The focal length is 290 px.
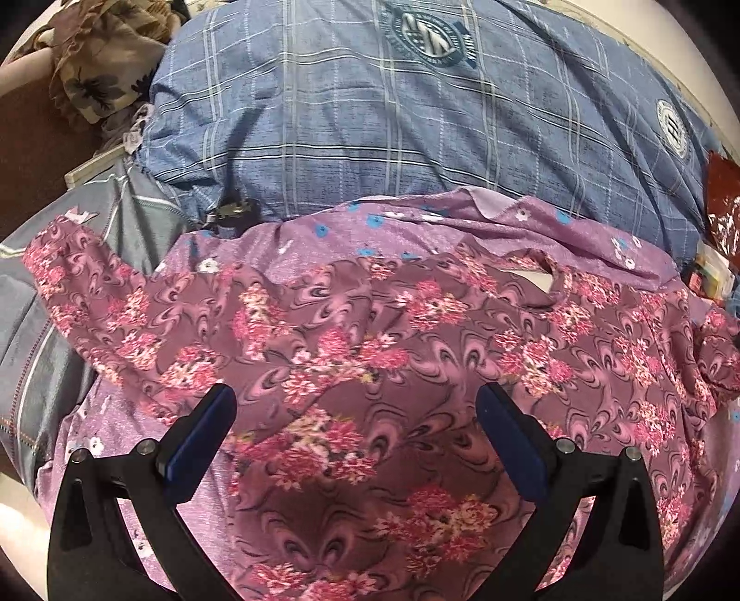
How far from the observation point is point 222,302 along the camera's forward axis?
23.3 centimetres

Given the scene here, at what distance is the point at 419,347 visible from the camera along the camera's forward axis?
18.3cm

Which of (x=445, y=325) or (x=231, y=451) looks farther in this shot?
(x=445, y=325)

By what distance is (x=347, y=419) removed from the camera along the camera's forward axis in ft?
0.500

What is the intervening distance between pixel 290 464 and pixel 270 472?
1.2 centimetres

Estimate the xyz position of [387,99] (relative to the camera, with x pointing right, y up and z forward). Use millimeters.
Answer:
(41, 262, 299)

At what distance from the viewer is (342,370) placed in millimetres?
173

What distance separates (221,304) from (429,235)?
9.22 inches

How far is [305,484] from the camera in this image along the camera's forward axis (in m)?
0.127

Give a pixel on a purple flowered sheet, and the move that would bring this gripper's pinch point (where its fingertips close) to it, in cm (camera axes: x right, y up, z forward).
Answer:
(416,217), offset (7.4, 13.8, 19.9)

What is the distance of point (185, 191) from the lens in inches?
14.73

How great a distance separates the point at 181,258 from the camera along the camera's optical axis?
0.284 metres

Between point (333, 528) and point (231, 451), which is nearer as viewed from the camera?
point (333, 528)

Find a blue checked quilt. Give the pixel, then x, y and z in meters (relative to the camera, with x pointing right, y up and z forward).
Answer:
(416,115), at (0.079, 0.242, 0.306)

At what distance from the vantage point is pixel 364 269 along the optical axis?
0.790 ft

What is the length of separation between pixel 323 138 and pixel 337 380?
0.316 metres

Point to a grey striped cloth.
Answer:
(27, 323)

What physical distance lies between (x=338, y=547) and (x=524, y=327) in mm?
206

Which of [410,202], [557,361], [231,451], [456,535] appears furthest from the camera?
[410,202]

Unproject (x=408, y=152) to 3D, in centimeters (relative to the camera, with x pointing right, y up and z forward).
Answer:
(6.9, 19.4, 32.9)
